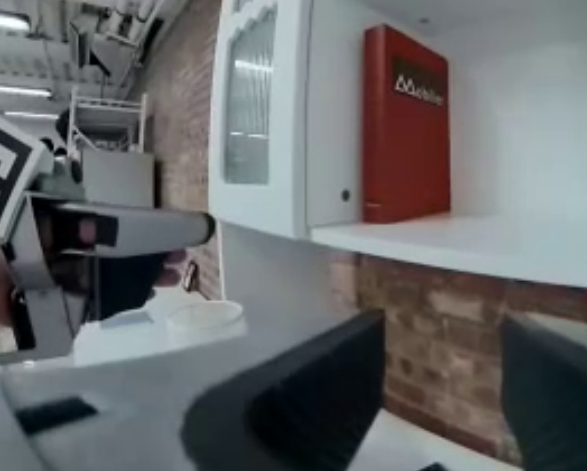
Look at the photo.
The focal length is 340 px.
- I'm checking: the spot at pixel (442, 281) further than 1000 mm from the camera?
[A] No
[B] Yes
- A
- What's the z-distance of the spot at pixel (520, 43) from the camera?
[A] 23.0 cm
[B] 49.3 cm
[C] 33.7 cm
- C
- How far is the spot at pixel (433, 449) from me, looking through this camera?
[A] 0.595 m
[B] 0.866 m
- A
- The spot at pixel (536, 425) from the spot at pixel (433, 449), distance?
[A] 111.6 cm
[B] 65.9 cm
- B
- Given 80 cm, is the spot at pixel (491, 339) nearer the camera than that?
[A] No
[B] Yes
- B
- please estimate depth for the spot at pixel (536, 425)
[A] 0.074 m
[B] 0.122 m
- A
